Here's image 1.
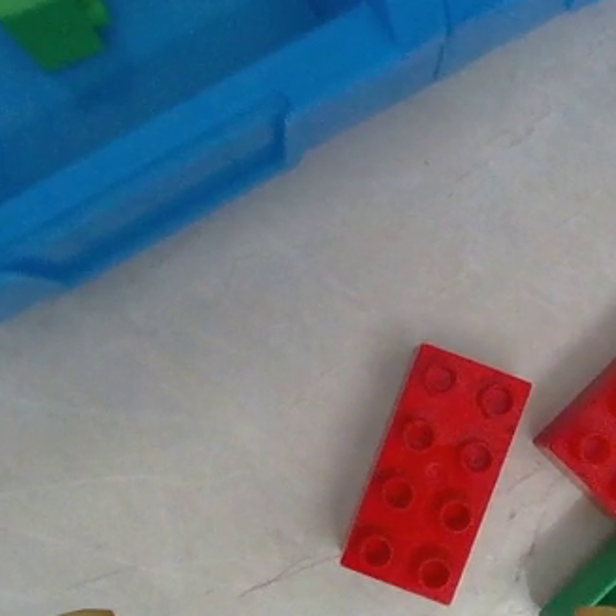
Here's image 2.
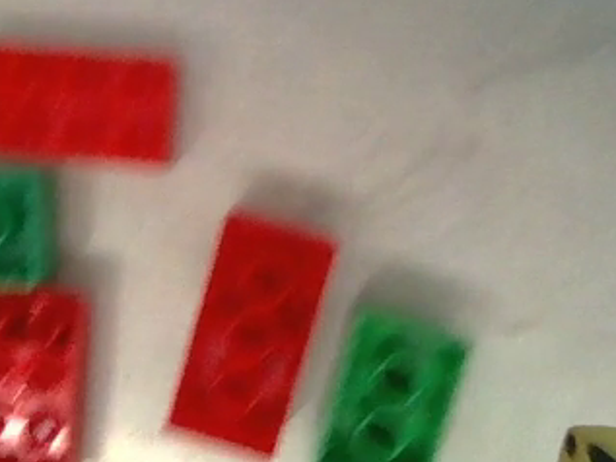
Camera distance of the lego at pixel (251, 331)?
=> approx. 21.0 cm
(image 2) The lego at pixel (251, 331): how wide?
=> approx. 3.2 cm
